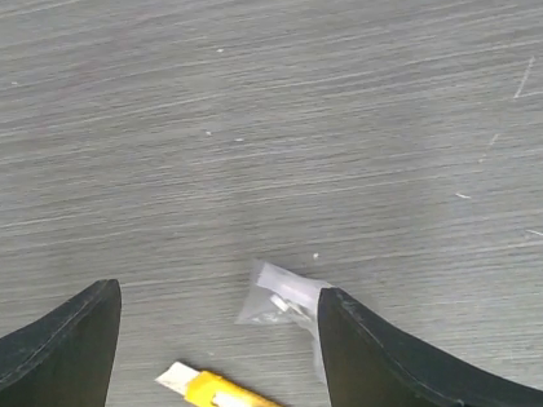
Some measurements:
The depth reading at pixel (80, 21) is 36.3 cm.
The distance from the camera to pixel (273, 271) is 32.2 cm.
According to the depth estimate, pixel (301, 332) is 31.5 cm from the camera.
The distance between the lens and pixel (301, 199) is 32.8 cm.
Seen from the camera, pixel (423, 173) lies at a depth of 32.3 cm.
